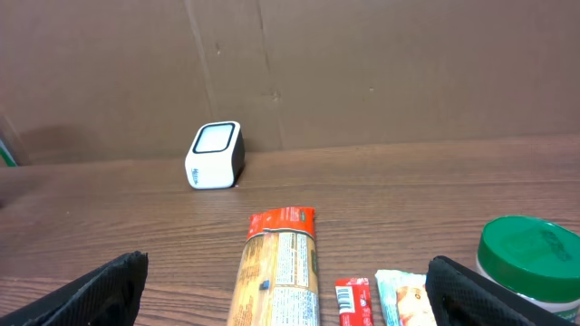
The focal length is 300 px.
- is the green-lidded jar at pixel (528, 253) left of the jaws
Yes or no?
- no
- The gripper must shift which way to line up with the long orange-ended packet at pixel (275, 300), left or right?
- left
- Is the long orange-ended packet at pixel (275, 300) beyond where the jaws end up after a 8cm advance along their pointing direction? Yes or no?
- yes
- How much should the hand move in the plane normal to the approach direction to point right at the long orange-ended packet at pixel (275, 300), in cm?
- 1.2cm to the left, then 15.1cm down
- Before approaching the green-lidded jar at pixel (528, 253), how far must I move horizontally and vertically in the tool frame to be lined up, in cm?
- 17.4cm to the right, then 7.6cm down
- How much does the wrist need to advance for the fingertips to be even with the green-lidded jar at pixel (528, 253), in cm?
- 9.3cm
